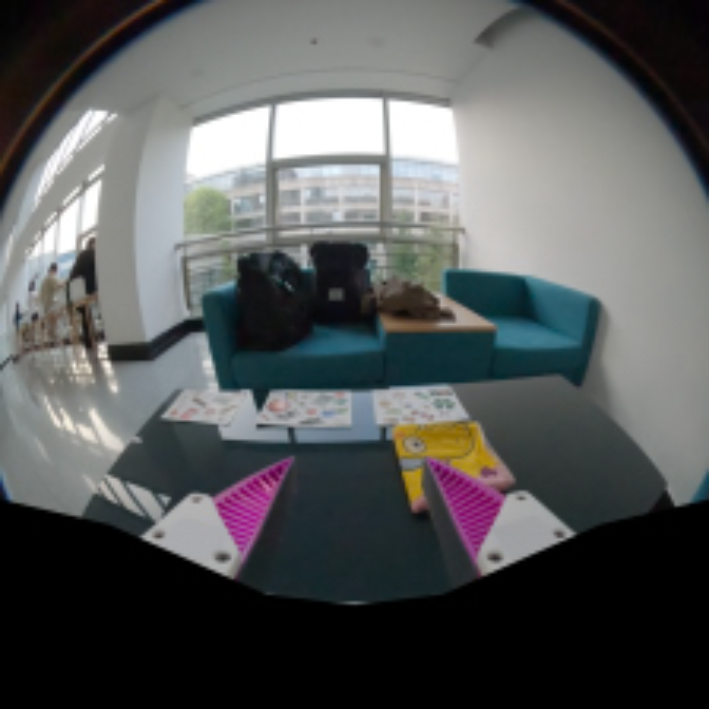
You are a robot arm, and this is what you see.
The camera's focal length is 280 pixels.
> is the camera less than 93 cm away from pixel <226, 422>
Yes.
> is the camera less than 200 cm away from pixel <590, 356>
Yes.
> is the camera less than 50 cm away from pixel <254, 359>
No.
> is the camera less than 30 cm away from pixel <235, 451>
No.
> is the camera less than 200 cm away from pixel <463, 299>
Yes.
> is the camera less than 500 cm away from pixel <213, 273>
Yes.
> What is the distance between the camera and pixel <473, 194>? Tell me briefly.
Estimated at 223.7 cm.
